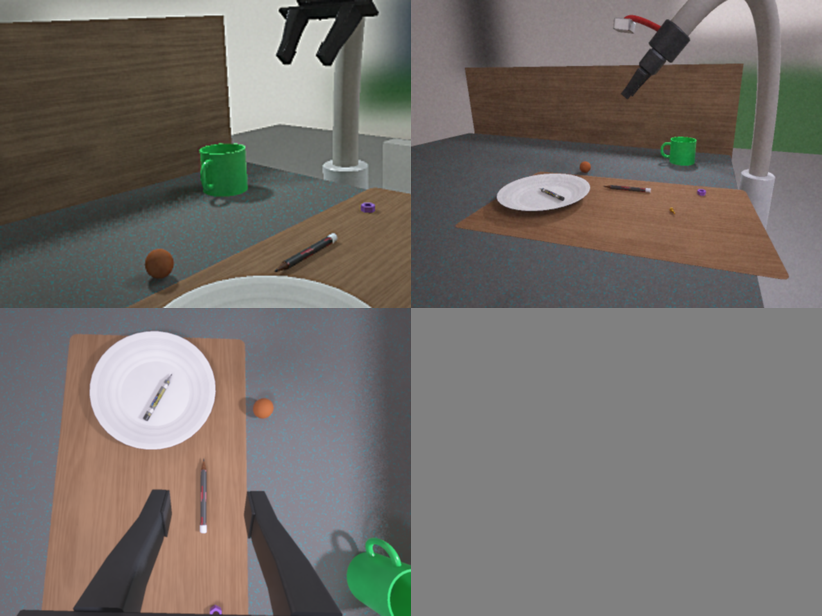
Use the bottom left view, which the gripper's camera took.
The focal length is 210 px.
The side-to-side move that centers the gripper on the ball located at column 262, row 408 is 10 cm right.
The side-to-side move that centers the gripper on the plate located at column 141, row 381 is 13 cm left.
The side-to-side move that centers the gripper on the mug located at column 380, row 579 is 26 cm right.
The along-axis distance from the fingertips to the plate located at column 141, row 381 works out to 33 cm.
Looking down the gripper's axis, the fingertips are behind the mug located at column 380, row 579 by 8 cm.
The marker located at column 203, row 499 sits 24 cm from the gripper's fingertips.
